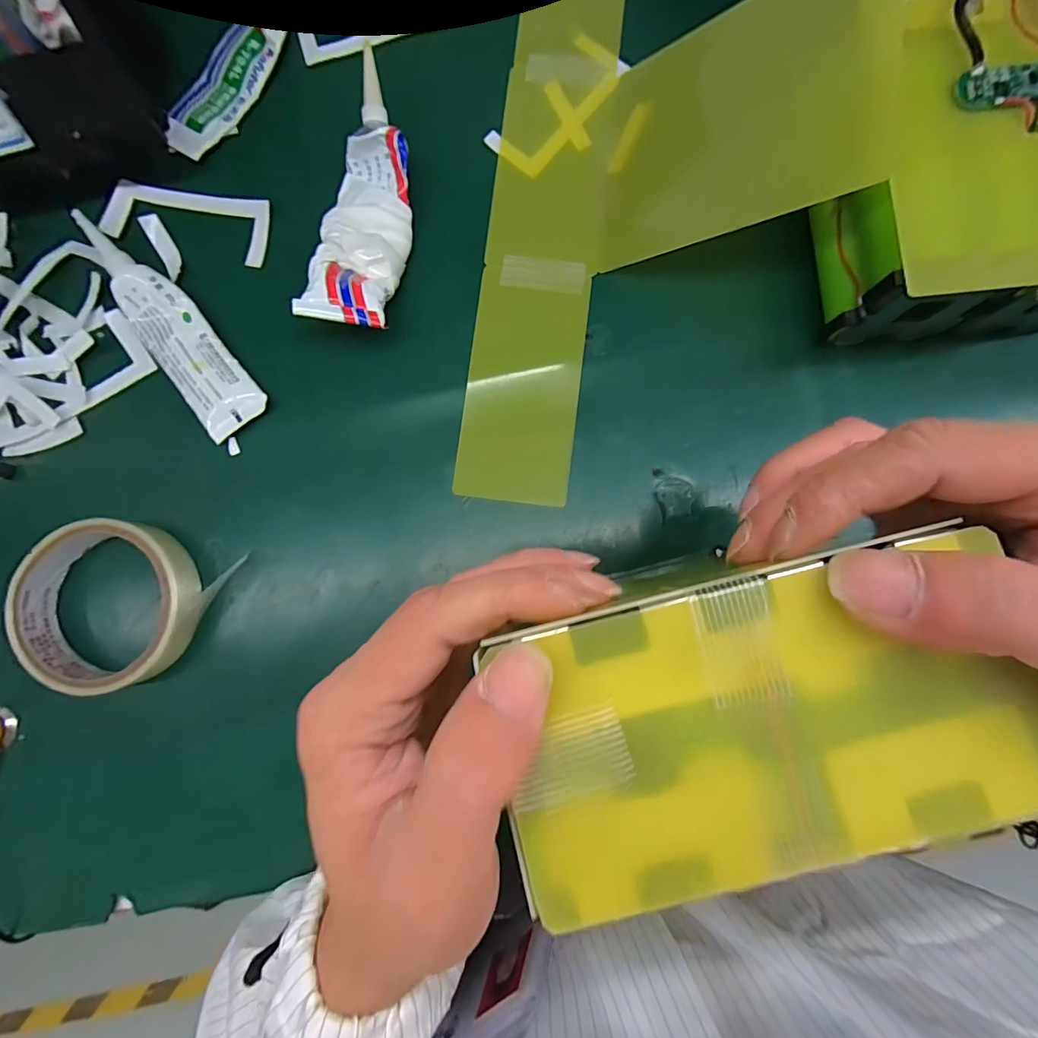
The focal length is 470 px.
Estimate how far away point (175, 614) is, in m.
0.25
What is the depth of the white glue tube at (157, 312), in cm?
28.0
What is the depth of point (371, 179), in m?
0.26
